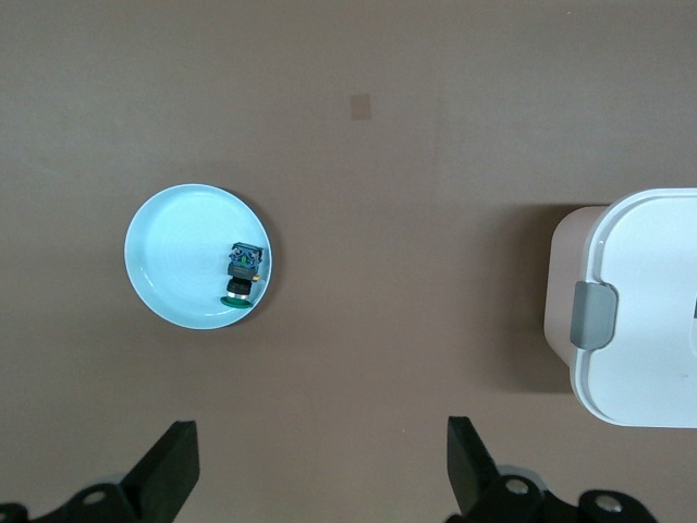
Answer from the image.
| farther from camera (the white lidded box at pixel (x=642, y=306) vs the light blue plate at pixel (x=175, y=251)) | the light blue plate |
| range the surface at (x=619, y=41) to the white lidded box at pixel (x=642, y=306) | 32 cm |
| lens-to-surface at (x=619, y=41) distance | 49 cm |
| distance from camera to the surface at (x=154, y=344) | 57 cm |
| the light blue plate at pixel (x=175, y=251) ↔ the surface at (x=115, y=130) distance | 16 cm |
| depth to the surface at (x=65, y=435) | 59 cm |
| Euclidean the surface at (x=154, y=344)–the surface at (x=453, y=411) | 42 cm |
| depth at the surface at (x=314, y=53) | 50 cm |
